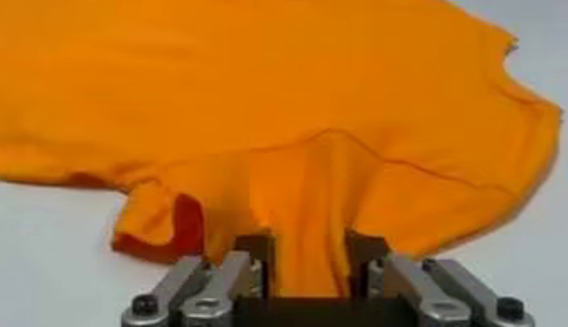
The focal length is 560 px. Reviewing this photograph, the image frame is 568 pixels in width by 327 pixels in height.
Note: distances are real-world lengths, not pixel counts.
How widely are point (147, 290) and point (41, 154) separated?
117 millimetres

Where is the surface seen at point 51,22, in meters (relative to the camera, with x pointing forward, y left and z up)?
(0.462, 0.197, 0.119)

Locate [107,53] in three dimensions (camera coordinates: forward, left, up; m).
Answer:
(0.413, 0.133, 0.083)

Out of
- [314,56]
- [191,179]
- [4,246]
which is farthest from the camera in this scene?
[314,56]

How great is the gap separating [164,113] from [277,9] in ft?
0.791

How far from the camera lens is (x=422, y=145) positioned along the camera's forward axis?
31.5 cm

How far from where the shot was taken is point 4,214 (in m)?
0.250

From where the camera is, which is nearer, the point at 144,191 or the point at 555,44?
the point at 144,191

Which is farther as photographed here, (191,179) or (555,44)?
(555,44)

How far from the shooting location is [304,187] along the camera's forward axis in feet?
0.853

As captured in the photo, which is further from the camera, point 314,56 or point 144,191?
point 314,56

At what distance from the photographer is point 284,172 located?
26.7cm

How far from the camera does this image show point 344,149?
272 mm

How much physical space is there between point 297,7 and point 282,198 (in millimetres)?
327

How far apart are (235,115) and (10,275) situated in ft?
0.518

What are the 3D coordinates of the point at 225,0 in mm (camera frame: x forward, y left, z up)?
(548, 59, 163)

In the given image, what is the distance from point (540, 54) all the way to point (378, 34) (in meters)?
0.137

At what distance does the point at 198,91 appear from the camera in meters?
0.363

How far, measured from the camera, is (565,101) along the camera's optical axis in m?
0.382

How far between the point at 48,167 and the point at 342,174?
0.481 feet

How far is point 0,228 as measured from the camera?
0.242 meters

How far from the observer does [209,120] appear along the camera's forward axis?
0.331m

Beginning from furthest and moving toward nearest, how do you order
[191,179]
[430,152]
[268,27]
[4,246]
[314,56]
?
[268,27] → [314,56] → [430,152] → [191,179] → [4,246]
